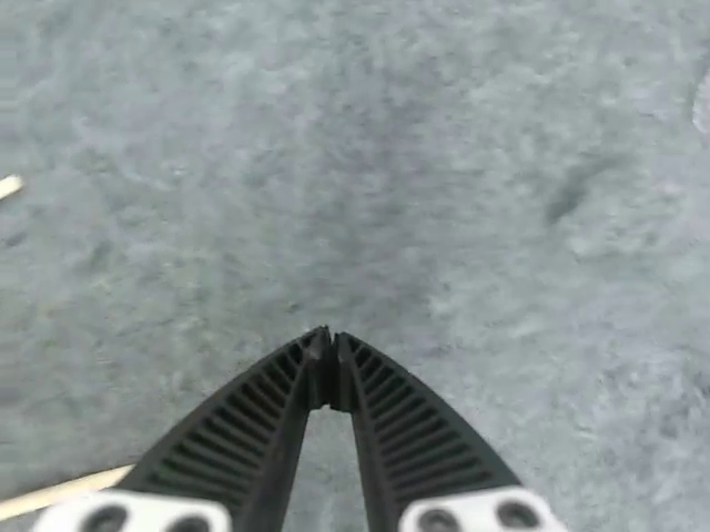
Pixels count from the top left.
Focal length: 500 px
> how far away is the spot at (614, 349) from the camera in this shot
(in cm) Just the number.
21.7
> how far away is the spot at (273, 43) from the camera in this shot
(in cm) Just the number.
21.0
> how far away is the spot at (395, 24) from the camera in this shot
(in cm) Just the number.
22.0
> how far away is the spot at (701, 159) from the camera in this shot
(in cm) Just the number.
23.8
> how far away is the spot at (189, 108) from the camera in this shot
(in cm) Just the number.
20.0
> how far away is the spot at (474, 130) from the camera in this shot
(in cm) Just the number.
22.0
